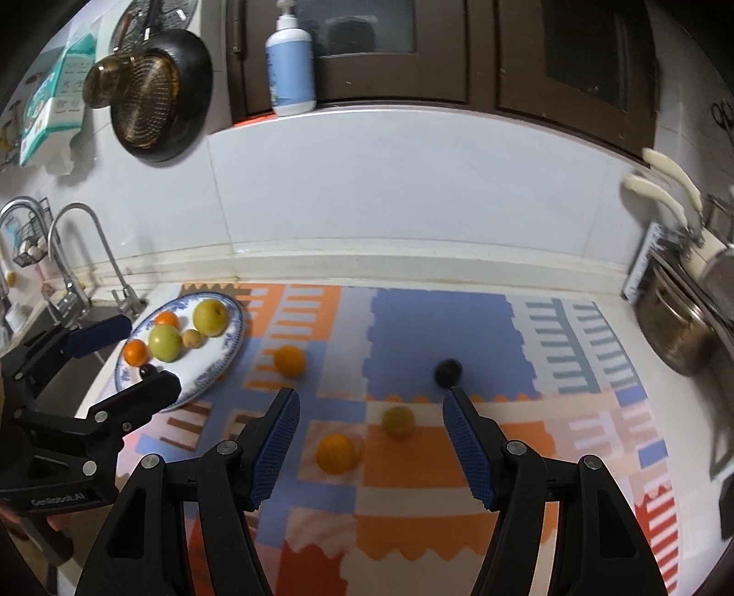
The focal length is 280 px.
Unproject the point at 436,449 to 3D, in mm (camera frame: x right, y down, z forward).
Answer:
(57, 118, 224)

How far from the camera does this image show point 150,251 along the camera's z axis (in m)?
0.428

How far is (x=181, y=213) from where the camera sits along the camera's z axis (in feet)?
1.230

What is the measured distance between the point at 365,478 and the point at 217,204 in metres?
0.417

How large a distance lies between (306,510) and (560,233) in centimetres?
47.4

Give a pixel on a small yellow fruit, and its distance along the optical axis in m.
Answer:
(398, 421), 0.228 m

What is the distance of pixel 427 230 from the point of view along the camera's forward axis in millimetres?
379

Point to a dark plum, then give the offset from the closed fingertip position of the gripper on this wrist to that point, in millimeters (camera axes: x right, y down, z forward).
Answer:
(448,372), offset (74, 19, 135)

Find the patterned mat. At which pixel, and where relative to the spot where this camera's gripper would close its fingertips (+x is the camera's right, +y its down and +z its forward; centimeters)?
(441,330), offset (8.3, -1.8, 20.7)

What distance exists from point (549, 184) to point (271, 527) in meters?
0.499

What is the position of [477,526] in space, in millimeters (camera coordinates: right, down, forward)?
(84, 167, 167)

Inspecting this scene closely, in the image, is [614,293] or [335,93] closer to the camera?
[335,93]

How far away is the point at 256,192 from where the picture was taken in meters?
0.354

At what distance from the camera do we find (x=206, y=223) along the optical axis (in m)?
0.388

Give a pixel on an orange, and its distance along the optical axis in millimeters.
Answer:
(290,361), 278 millimeters

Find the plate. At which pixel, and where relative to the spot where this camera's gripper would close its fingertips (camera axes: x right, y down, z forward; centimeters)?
(232, 342), offset (-16.8, -0.4, 18.2)

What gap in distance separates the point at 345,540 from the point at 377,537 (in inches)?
0.96

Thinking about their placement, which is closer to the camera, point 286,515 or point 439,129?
point 286,515

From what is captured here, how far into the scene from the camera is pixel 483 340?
1.050 ft

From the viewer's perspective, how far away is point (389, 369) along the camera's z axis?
0.295 metres

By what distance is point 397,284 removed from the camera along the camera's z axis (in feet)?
1.324

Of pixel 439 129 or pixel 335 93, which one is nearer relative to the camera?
pixel 439 129
